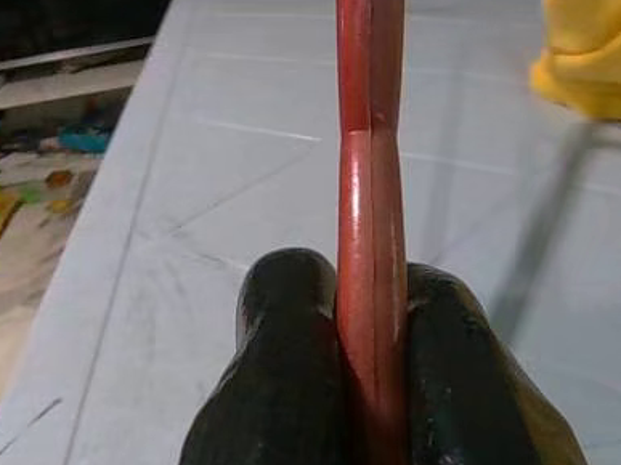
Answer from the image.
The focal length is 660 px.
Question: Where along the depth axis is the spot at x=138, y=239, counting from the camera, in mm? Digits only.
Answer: 295

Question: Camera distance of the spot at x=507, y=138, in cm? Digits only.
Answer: 32.8

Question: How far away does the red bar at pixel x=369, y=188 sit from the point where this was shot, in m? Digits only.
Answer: 0.081

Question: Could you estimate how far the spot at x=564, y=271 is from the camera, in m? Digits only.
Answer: 0.231

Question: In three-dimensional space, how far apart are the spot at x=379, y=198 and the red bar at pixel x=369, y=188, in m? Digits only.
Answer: 0.002

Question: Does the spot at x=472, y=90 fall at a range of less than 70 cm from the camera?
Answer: yes

